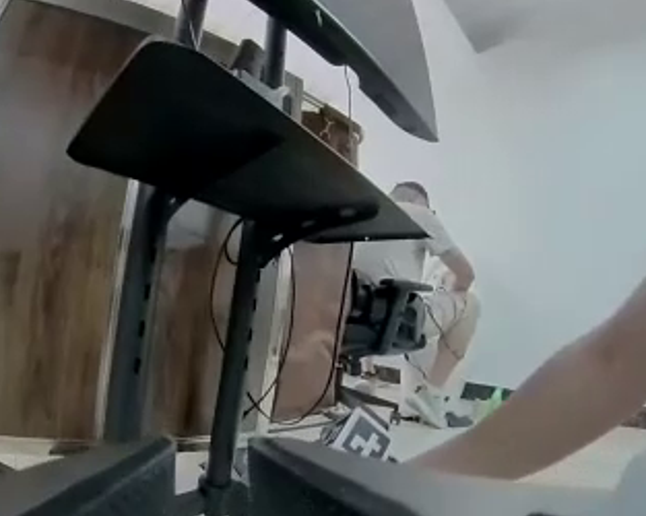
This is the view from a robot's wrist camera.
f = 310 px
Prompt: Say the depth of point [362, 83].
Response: That's 78.1 cm.

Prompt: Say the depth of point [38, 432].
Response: That's 33.5 cm.

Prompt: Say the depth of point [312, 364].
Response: That's 82.0 cm.

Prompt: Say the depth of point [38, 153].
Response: That's 38.7 cm.

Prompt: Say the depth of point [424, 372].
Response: That's 159.1 cm.

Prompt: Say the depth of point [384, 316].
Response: That's 132.4 cm.

